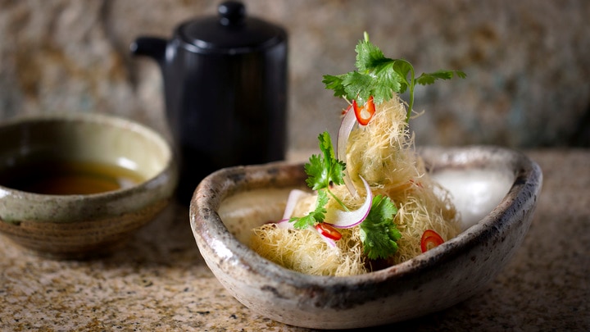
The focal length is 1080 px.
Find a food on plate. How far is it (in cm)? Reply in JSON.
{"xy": [365, 182], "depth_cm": 54.5}
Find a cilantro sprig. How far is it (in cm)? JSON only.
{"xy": [381, 78], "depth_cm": 53.6}
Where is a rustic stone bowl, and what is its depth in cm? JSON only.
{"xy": [379, 292], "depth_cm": 49.8}
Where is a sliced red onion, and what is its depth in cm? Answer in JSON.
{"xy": [342, 146], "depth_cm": 55.3}
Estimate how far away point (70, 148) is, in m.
0.68
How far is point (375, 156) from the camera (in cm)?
54.8
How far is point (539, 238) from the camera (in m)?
0.66
